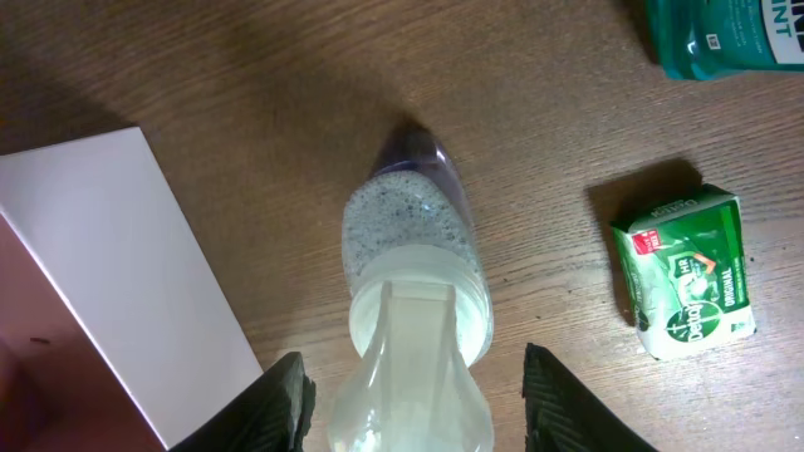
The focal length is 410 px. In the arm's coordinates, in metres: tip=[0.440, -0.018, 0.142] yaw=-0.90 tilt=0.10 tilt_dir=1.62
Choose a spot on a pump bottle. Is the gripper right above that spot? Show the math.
Pump bottle: pixel (408, 239)
Going straight down, the gripper lands at: (397, 374)
Gap right in the picture: about 0.000 m
Gap up in the picture: about 0.016 m
Picture right, in the arm's axes = (cos(yaw), sin(yaw)) = (cos(-0.90), sin(-0.90)) = (0.622, -0.783)
Picture up, in the arm's axes = (-sin(yaw), cos(yaw)) = (0.783, 0.622)
Move = gap right * picture right + gap up * picture up = 0.000 * (0.622, -0.783) + 0.016 * (0.783, 0.622) = (0.013, 0.010) m
New position = tip + move = (0.440, -0.018) + (0.013, 0.010) = (0.453, -0.008) m
Length of the move = sqrt(0.013^2 + 0.010^2) = 0.016 m
Lined up (within 0.02 m)? 0.016 < 0.02, so yes
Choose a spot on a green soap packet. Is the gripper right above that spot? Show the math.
Green soap packet: pixel (685, 269)
Going straight down, the gripper lands at: (397, 374)
Gap right in the picture: about 0.136 m
Gap up in the picture: about -0.026 m (measured in the arm's xy plane; from this camera angle, the point appears above the landing spot)
Picture right, in the arm's axes = (cos(yaw), sin(yaw)) = (cos(-0.90), sin(-0.90)) = (0.622, -0.783)
Picture up, in the arm's axes = (-sin(yaw), cos(yaw)) = (0.783, 0.622)
Move = gap right * picture right + gap up * picture up = 0.136 * (0.622, -0.783) + (-0.026) * (0.783, 0.622) = (0.064, -0.123) m
New position = tip + move = (0.440, -0.018) + (0.064, -0.123) = (0.504, -0.141) m
Length of the move = sqrt(0.064^2 + (-0.123)^2) = 0.139 m
Lined up (within 0.02 m)? 0.139 >= 0.02, so no
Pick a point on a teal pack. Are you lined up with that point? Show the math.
Teal pack: pixel (729, 32)
Going straight down, the gripper lands at: (397, 374)
Gap right in the picture: about 0.110 m
Gap up in the picture: about 0.080 m
Picture right, in the arm's axes = (cos(yaw), sin(yaw)) = (cos(-0.90), sin(-0.90)) = (0.622, -0.783)
Picture up, in the arm's axes = (-sin(yaw), cos(yaw)) = (0.783, 0.622)
Move = gap right * picture right + gap up * picture up = 0.110 * (0.622, -0.783) + 0.080 * (0.783, 0.622) = (0.131, -0.036) m
New position = tip + move = (0.440, -0.018) + (0.131, -0.036) = (0.571, -0.054) m
Length of the move = sqrt(0.131^2 + (-0.036)^2) = 0.136 m
Lined up (within 0.02 m)? 0.136 >= 0.02, so no
